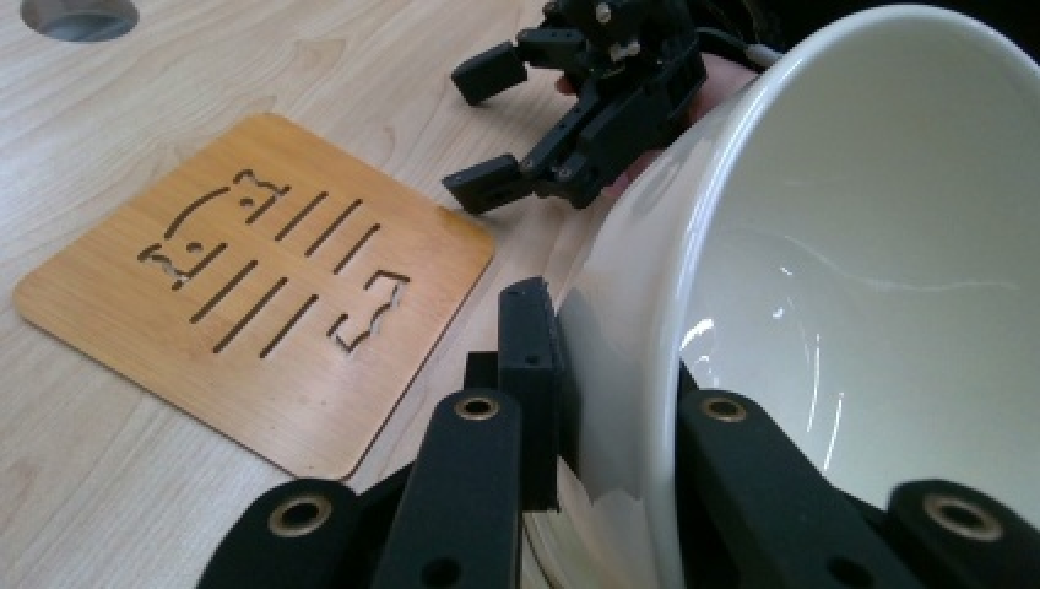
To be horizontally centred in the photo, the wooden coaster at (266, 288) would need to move right.
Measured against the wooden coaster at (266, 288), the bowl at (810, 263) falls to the right in the image.
